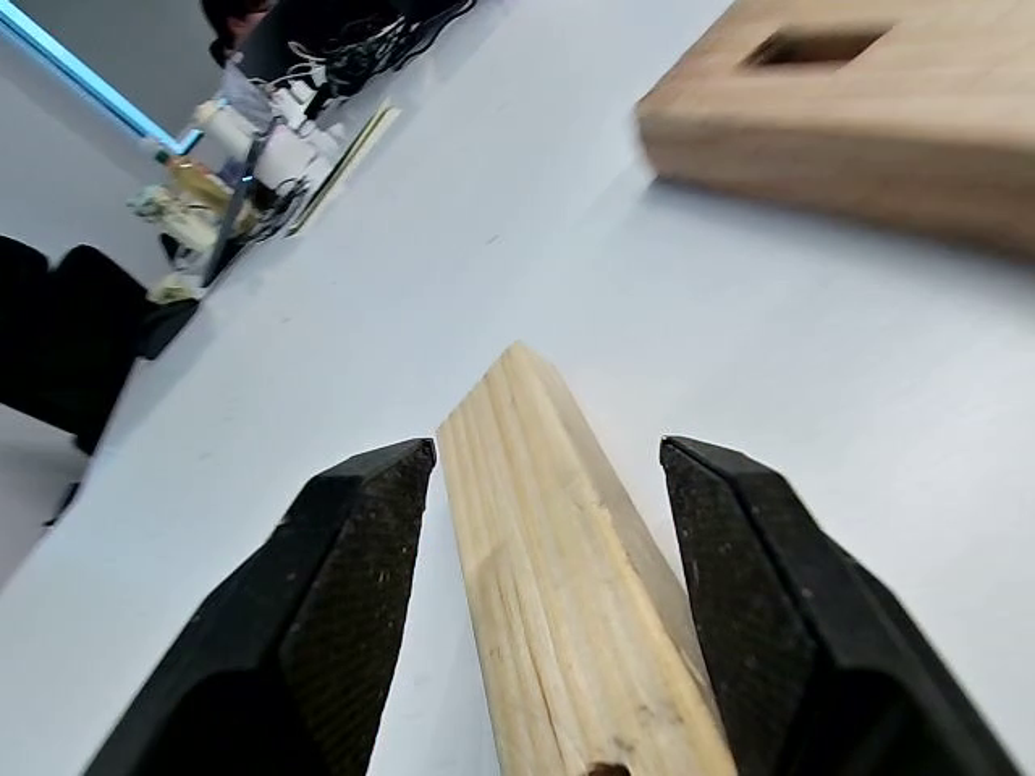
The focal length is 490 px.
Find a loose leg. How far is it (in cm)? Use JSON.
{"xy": [558, 616], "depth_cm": 9.6}
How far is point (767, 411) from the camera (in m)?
0.111
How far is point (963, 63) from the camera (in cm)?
9.9
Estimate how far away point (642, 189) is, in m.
0.181
